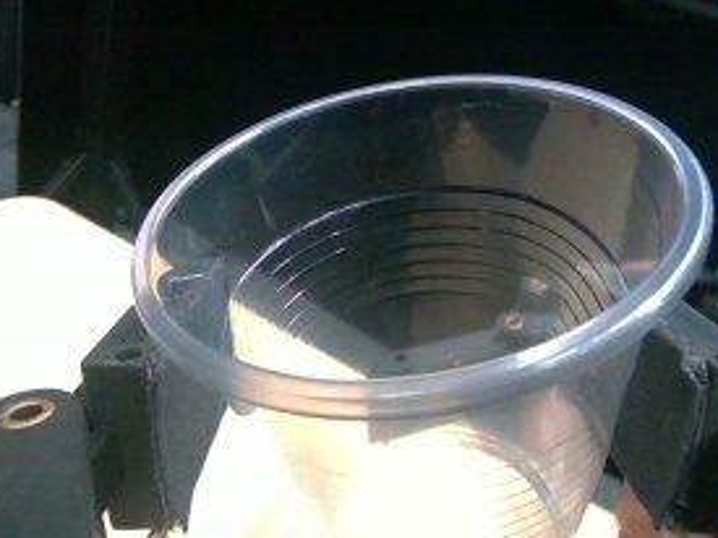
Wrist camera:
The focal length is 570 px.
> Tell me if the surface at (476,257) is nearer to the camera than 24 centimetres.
yes
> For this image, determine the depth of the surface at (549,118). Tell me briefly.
10.5 centimetres from the camera.
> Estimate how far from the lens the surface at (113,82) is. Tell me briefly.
Estimated at 127.1 centimetres.
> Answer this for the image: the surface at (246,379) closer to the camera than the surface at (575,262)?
yes
